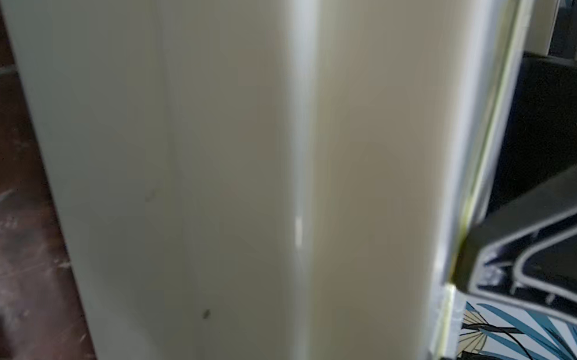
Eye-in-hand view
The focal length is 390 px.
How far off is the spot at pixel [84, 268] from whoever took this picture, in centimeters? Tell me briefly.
Somewhere near 10.2 centimetres.
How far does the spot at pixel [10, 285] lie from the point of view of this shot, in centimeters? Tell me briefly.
Close to 9.0 centimetres.
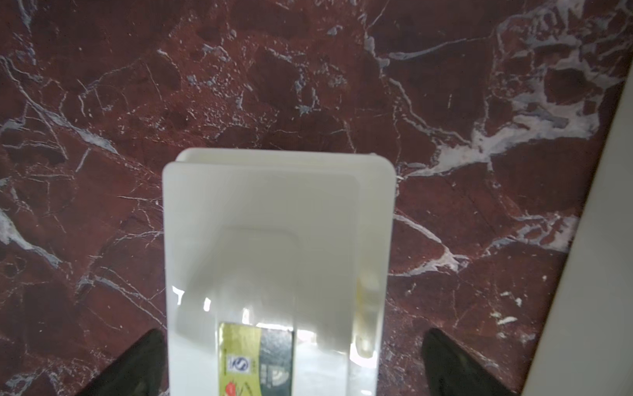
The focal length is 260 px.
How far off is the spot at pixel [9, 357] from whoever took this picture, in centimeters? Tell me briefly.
Somewhere near 21.1 centimetres.
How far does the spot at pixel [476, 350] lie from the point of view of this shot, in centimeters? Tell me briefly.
Close to 19.8 centimetres.
